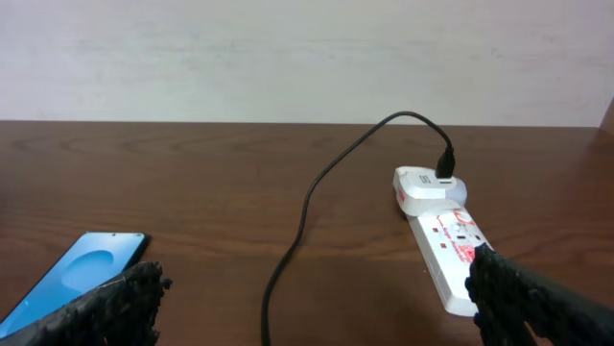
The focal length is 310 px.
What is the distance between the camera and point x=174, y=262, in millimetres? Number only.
314
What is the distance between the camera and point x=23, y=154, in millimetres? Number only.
505
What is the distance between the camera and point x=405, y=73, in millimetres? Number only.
562
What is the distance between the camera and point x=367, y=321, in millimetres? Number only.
260
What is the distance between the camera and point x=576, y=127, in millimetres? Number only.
605
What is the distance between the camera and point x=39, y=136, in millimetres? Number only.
562
